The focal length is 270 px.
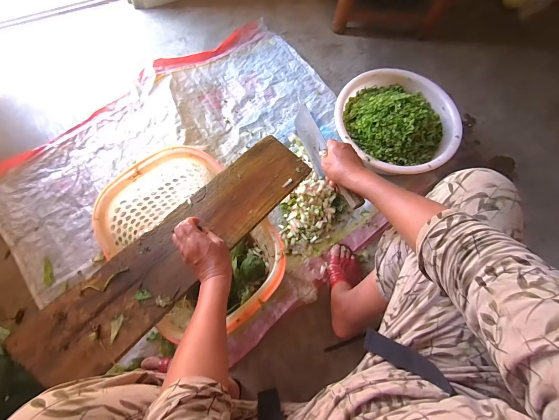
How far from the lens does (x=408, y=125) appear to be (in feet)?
2.53

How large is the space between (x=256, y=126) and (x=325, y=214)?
0.39m

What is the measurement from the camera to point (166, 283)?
51.4 cm

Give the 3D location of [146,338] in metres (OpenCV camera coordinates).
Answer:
(-0.332, 0.319, 0.685)

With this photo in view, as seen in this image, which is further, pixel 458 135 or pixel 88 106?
pixel 88 106

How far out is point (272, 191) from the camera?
1.930 ft

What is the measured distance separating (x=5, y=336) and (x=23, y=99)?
880 millimetres

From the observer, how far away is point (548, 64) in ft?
3.37

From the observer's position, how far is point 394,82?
89.6 cm

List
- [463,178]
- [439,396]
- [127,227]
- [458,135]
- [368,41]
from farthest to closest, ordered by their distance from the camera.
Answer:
[368,41] > [458,135] > [127,227] > [463,178] > [439,396]

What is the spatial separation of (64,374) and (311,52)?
3.822 feet

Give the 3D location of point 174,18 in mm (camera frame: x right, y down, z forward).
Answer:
(-421, -770, 1105)

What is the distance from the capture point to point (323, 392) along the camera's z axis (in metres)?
0.38

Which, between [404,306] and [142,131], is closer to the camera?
[404,306]

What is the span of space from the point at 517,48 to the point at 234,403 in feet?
5.01

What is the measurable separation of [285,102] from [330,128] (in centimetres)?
18.8

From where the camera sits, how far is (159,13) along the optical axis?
3.648 feet

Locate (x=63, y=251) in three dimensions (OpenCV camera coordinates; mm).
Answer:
(-609, 117, 772)

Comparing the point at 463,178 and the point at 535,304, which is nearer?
the point at 535,304

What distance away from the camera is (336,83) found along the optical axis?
1015mm

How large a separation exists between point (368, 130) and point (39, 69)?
1.22 meters

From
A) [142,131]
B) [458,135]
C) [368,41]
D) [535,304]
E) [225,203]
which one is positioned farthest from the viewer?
[368,41]

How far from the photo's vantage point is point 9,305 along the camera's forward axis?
73.1cm
